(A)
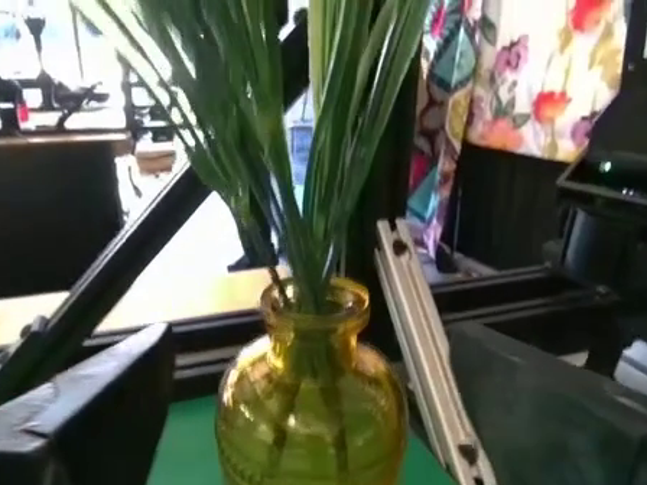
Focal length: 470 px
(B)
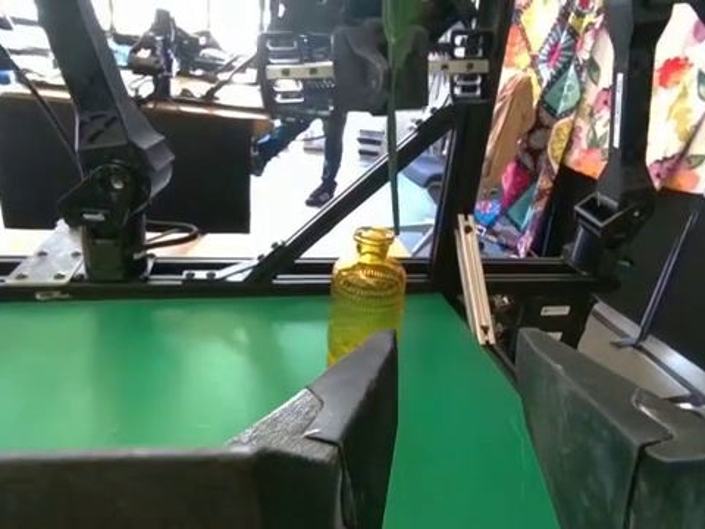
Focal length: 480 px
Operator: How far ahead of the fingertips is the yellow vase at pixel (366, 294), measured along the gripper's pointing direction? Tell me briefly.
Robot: 26.6 centimeters or so.
